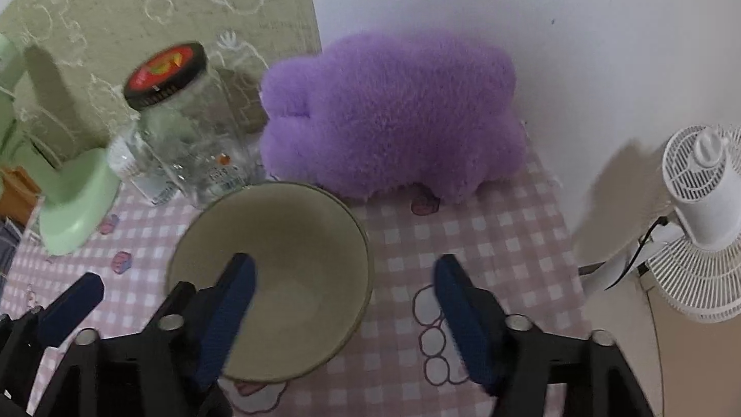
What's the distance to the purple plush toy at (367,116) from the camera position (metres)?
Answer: The depth is 0.221 metres.
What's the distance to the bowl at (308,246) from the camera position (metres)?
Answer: The depth is 0.197 metres.
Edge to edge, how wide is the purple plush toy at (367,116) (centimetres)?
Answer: roughly 11.9 centimetres
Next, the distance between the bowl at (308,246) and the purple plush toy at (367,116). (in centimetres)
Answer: Around 9.9 centimetres, point to point.
